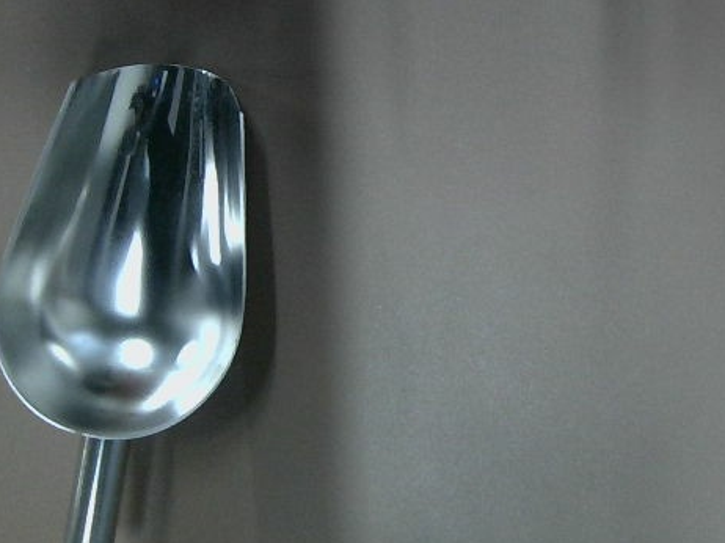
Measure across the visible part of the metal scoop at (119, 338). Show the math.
Real span ~ 17.4 cm
Endpoints: (119, 68), (119, 501)
Apparent span = 501 - 68 = 433 px
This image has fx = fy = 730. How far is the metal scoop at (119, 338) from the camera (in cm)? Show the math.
Distance from the camera = focal length * real span / apparent span = 730 * 17.4 / 433 = 29.3 cm
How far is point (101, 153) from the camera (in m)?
0.29
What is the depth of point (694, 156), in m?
0.31
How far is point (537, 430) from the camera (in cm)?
32.7
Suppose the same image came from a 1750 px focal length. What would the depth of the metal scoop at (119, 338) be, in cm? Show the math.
Distance from the camera = focal length * real span / apparent span = 1750 * 17.4 / 433 = 70.3 cm
